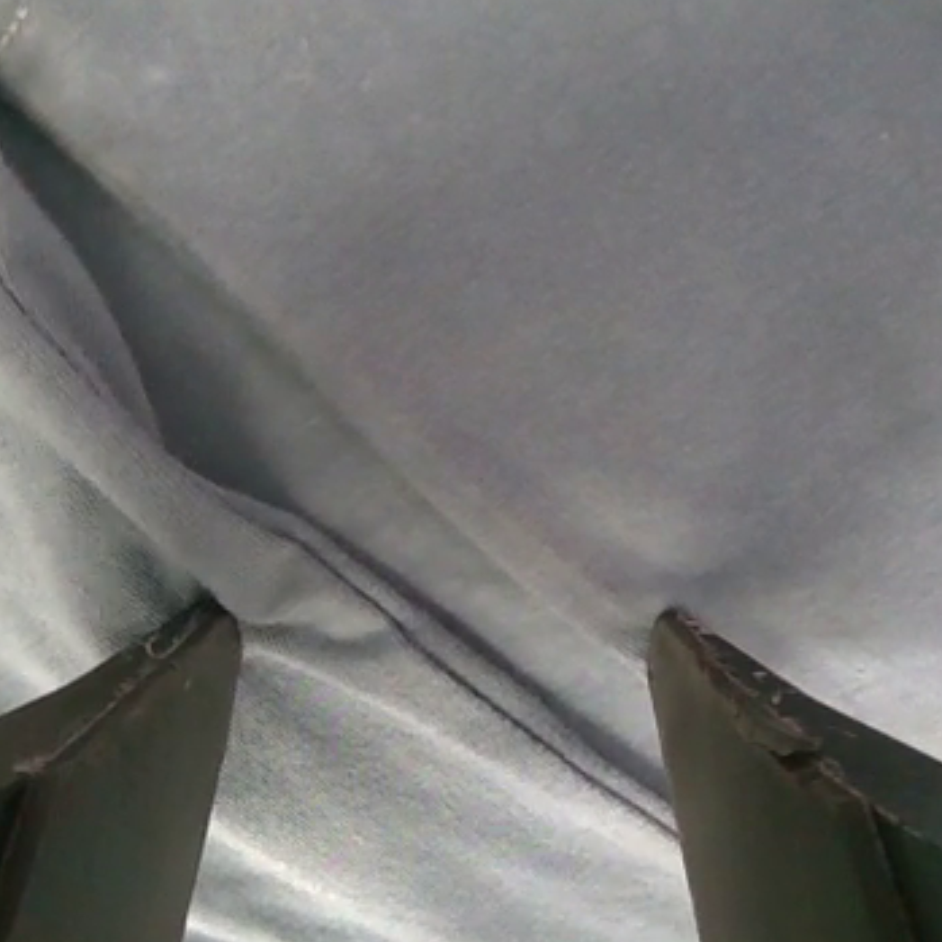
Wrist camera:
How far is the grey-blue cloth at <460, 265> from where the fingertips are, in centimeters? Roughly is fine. 6 centimeters away.
